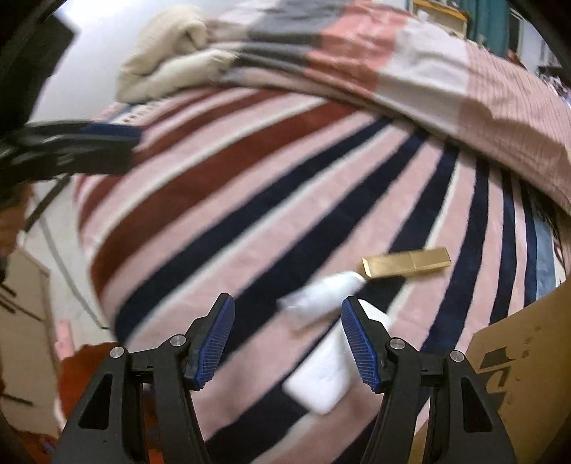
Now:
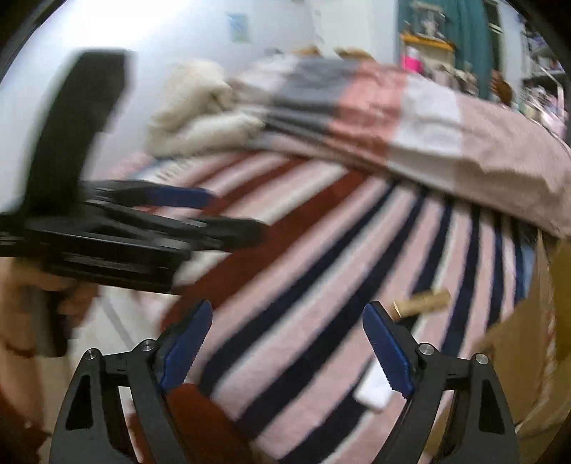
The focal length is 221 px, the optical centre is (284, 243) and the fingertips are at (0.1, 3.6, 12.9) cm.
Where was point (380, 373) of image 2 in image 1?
[331, 361]
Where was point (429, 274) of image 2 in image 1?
[421, 227]
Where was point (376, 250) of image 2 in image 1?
[350, 186]
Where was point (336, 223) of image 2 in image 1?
[300, 152]
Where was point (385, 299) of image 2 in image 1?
[356, 252]
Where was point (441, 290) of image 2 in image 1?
[436, 249]
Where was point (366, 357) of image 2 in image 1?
[313, 336]
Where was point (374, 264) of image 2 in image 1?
[344, 203]
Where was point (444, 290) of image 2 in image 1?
[441, 250]
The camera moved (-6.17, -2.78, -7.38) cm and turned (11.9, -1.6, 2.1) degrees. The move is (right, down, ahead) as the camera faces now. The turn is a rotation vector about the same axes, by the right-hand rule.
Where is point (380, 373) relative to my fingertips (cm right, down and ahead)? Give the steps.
Match in image 1: (331, 361)
Lens distortion: too large to triangulate
Estimated depth ≈ 18.7 cm
Right of the camera ≈ 10.1 cm
Down from the camera ≈ 13.7 cm
Offset = (right, down, depth) - fingertips = (10.1, 13.7, 18.7) - (0.1, 3.6, 12.9) = (10.0, 10.1, 5.8) cm
Between the fingers? no
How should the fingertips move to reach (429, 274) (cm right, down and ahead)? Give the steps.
Match in image 1: (421, 227)
Lens distortion: too large to triangulate
Estimated depth ≈ 26.9 cm
Right of the camera ≈ 21.1 cm
Down from the camera ≈ 4.5 cm
Offset = (right, down, depth) - fingertips = (21.1, 4.5, 26.9) - (0.1, 3.6, 12.9) = (21.0, 0.9, 14.0) cm
Between the fingers? no
